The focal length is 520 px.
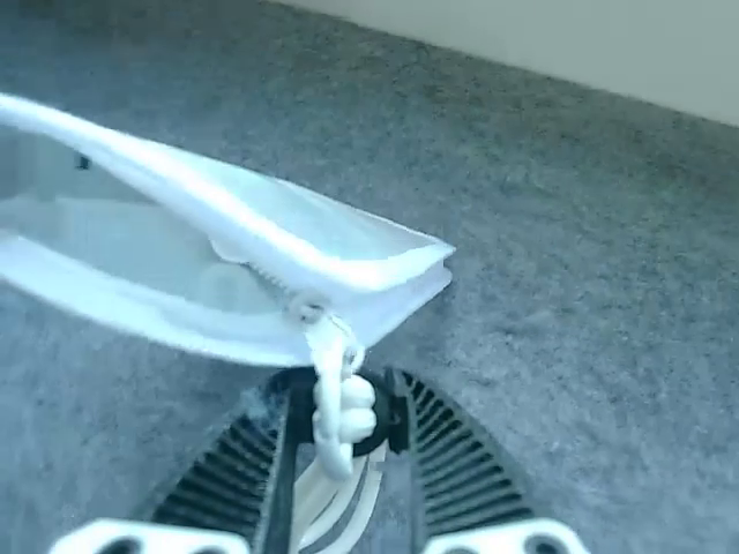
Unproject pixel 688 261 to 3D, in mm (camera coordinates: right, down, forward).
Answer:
(164, -9, 280)

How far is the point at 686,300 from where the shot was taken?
26.7cm

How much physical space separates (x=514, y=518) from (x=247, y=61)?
0.40 metres

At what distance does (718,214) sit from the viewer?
29.9 centimetres

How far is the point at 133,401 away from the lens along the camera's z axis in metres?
0.24

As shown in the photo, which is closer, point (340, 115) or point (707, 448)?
point (707, 448)

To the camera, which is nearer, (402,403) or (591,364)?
(402,403)

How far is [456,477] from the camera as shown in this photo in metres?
0.09

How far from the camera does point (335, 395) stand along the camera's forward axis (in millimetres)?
111

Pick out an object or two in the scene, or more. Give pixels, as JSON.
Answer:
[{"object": "slider", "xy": [306, 309]}]

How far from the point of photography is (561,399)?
238mm

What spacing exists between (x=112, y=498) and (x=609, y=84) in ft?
1.26

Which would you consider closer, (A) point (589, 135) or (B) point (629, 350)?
(B) point (629, 350)

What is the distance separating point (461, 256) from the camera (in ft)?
0.94

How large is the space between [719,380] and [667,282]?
0.183 feet

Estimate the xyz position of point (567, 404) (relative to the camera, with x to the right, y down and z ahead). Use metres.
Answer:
(0.083, 0.058, 0.236)

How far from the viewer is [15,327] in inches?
10.55

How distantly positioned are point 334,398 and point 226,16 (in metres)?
0.42
